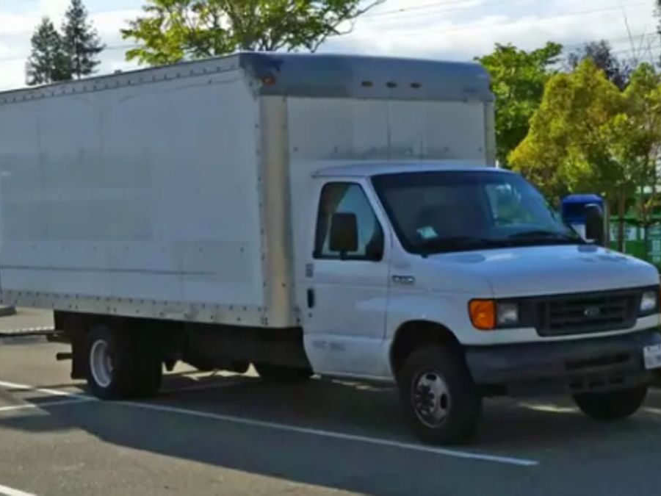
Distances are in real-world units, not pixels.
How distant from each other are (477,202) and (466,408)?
6.06ft

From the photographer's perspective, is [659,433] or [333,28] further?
[333,28]

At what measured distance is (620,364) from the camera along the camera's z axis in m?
10.3

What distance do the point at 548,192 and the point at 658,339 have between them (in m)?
15.7

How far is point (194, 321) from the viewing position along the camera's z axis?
40.5 ft

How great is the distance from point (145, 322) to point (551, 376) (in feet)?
16.1

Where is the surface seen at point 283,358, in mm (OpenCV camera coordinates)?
(-400, 950, 11904)

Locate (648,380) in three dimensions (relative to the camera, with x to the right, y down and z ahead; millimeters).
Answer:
(2404, 998, 10506)

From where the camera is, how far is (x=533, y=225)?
1108cm

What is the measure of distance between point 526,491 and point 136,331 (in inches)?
227

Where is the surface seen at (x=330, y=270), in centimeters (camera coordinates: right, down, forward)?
(0, 18, 1109)

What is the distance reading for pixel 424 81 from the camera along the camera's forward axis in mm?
12036

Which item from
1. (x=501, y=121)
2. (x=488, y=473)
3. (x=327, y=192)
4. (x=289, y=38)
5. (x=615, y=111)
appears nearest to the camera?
(x=488, y=473)

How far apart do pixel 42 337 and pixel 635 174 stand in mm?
8909

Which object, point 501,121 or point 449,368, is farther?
point 501,121

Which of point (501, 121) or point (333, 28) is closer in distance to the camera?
point (333, 28)

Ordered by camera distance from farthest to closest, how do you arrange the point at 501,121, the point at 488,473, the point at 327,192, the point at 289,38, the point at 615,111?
1. the point at 501,121
2. the point at 289,38
3. the point at 615,111
4. the point at 327,192
5. the point at 488,473

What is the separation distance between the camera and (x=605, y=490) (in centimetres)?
871

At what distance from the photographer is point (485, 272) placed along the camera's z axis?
990 centimetres

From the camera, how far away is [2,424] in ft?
40.9

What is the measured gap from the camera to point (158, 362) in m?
13.7

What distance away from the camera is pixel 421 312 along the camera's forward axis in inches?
403

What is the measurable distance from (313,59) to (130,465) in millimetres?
3653
